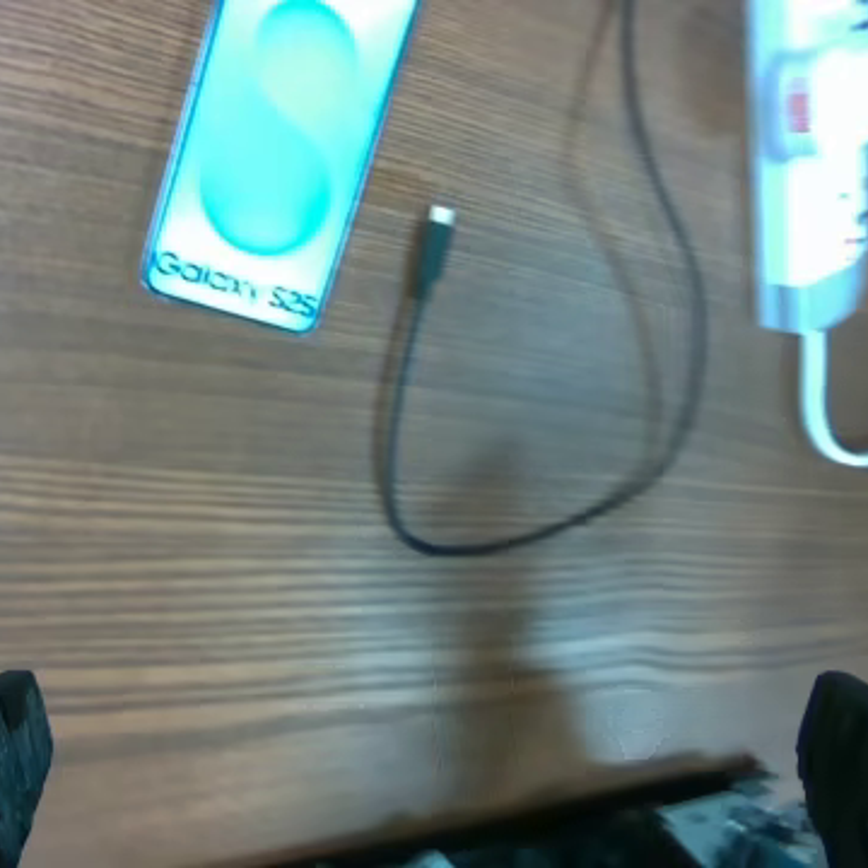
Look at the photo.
the phone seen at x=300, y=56 left/right from fingers (cm) ... left: 4.9
the phone depth along approach from the jaw tips (cm) ... 25.0
